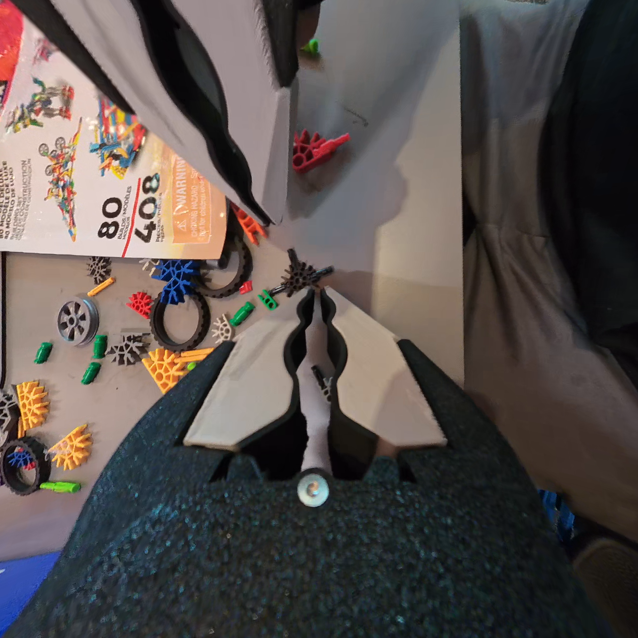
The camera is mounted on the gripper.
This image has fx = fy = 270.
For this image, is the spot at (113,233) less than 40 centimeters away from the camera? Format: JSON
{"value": true}
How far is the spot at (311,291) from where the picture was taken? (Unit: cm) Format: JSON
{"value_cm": 13.0}
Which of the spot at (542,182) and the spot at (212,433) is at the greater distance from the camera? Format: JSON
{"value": "spot at (542,182)"}
